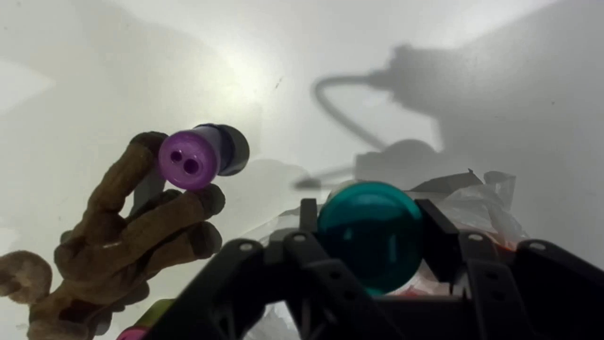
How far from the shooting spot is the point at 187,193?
300mm

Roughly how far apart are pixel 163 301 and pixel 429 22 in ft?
1.184

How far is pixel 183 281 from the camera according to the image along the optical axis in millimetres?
352

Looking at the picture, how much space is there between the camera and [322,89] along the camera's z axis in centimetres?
29.6

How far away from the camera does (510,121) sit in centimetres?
29.2

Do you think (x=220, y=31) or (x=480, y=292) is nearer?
(x=480, y=292)

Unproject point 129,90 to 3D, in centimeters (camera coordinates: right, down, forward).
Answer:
(-15.5, -7.3, 30.7)

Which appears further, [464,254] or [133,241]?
[133,241]

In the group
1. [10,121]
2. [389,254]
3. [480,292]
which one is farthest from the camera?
[10,121]

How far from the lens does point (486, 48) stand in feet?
0.914

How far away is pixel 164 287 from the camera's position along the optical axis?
0.355 meters

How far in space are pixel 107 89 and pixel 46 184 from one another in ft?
0.385

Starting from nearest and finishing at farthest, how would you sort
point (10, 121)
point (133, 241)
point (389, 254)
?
point (389, 254) < point (133, 241) < point (10, 121)

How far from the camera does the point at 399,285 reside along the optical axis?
0.501ft

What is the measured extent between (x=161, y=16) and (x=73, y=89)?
10.5 cm

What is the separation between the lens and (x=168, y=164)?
260 millimetres

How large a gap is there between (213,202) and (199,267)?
7.9 cm

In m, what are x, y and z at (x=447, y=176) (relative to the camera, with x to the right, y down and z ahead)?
(0.127, 0.004, 0.307)

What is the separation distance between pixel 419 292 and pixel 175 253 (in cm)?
23.1

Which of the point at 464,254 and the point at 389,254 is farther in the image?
the point at 389,254

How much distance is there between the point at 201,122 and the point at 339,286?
0.253 meters

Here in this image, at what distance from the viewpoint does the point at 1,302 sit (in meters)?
0.375

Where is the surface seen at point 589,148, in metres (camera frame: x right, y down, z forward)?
(0.241, -0.020, 0.293)
